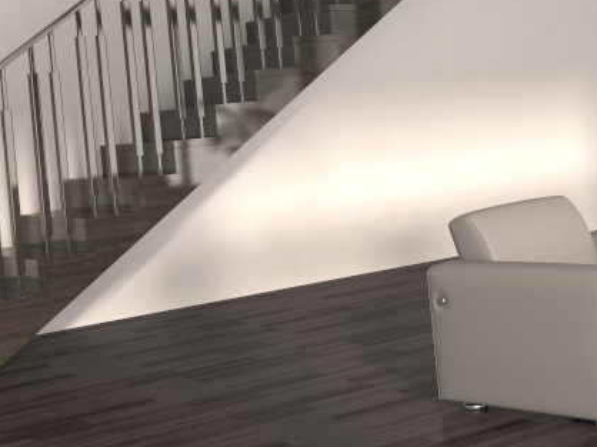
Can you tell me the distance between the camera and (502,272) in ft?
14.9

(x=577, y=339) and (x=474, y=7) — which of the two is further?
(x=474, y=7)

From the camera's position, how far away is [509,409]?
15.5 feet

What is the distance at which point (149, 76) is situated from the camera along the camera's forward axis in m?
6.80

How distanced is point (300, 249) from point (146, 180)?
1.94 metres

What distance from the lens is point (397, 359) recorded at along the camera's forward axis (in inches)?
229

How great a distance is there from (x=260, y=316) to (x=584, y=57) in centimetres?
394

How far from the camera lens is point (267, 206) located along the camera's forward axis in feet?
27.4

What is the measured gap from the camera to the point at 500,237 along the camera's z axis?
15.8ft

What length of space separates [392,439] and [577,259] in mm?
1139

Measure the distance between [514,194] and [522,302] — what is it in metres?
5.12

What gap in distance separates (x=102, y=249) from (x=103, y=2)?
1.81m

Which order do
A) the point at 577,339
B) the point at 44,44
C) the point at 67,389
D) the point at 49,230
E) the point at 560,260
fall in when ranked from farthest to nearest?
1. the point at 44,44
2. the point at 49,230
3. the point at 67,389
4. the point at 560,260
5. the point at 577,339

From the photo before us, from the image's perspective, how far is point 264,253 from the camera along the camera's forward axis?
8.36m

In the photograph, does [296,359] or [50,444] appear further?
[296,359]

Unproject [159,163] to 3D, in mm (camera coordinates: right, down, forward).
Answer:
(-752, -326, 6857)

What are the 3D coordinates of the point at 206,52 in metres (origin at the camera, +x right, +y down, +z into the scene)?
(-0.59, -1.10, 8.08)

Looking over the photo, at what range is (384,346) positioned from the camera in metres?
6.15

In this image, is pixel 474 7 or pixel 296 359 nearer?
pixel 296 359

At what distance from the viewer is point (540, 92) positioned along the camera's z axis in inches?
379

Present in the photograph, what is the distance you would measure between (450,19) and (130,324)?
11.0 ft

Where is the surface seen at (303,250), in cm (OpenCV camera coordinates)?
(3, 18, 851)

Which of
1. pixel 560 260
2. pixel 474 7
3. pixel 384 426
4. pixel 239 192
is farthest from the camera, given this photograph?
pixel 474 7
